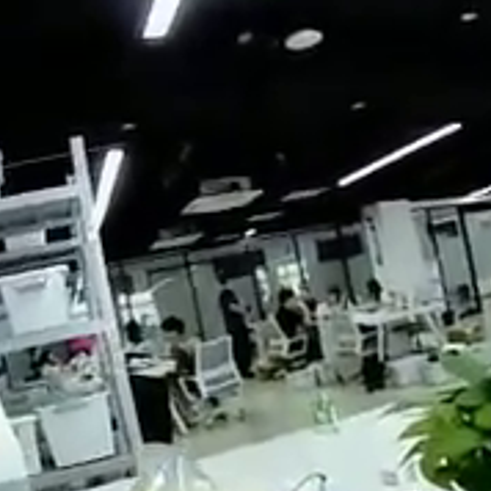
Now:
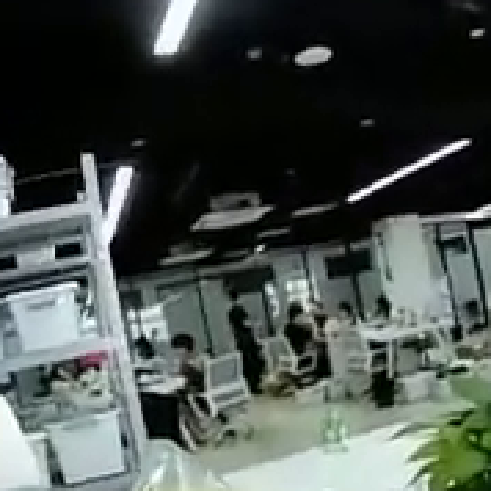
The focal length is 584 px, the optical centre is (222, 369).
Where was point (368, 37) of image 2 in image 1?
[358, 18]
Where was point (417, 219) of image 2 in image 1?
[408, 204]
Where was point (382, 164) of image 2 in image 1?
[372, 148]
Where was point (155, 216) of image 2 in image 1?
[145, 200]
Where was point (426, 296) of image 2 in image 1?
[417, 280]
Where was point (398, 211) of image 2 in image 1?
[389, 195]
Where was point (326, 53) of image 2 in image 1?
[317, 36]
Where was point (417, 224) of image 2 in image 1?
[408, 209]
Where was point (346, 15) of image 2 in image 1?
[335, 2]
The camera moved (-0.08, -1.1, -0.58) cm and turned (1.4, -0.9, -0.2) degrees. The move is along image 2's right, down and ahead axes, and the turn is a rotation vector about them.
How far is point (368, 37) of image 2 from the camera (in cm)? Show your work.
Match in image 1: (358, 18)
Lens distortion: too large to triangulate
Depth by eye ~ 306.1 cm
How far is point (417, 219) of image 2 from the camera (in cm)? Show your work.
Match in image 1: (408, 204)
Lens distortion: too large to triangulate
Depth by eye ~ 597.9 cm
